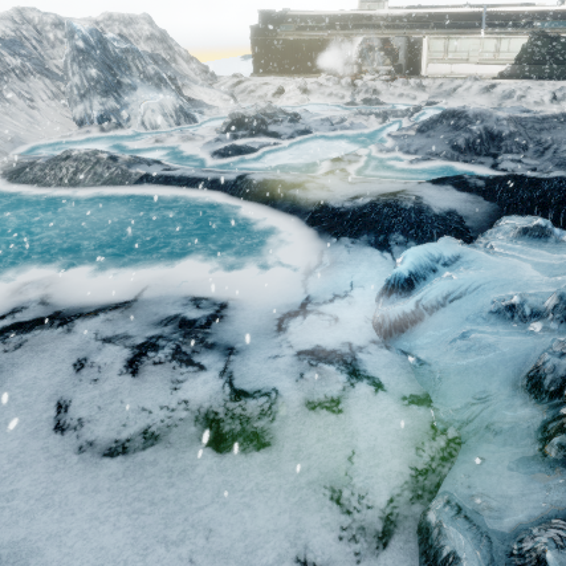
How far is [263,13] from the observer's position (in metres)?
34.4

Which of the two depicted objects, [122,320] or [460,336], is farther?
[122,320]

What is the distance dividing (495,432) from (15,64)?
94.8 ft

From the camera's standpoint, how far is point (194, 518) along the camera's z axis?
5.24 metres

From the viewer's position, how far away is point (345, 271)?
956 centimetres

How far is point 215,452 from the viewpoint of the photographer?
19.0ft

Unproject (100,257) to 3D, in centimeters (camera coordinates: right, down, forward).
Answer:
(-463, -72, 1166)

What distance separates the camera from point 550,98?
2300 centimetres

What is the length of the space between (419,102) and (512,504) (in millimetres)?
26935

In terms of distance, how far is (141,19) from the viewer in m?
30.1

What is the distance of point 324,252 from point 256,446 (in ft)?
18.4

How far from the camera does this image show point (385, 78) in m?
29.3

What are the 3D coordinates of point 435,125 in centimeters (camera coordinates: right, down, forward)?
(692, -717, 1789)

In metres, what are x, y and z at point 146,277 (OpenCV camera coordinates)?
(-3.07, -0.18, 10.30)

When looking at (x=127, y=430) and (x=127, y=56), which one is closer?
(x=127, y=430)

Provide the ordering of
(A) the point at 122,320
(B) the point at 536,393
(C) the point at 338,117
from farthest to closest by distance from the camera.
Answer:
(C) the point at 338,117 → (A) the point at 122,320 → (B) the point at 536,393

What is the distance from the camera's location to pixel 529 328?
6.03 m

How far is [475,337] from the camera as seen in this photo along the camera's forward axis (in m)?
6.44

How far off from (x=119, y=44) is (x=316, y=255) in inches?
1005

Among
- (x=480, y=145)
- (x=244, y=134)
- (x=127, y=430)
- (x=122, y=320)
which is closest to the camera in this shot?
(x=127, y=430)

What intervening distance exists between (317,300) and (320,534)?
176 inches

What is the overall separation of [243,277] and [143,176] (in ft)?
26.4
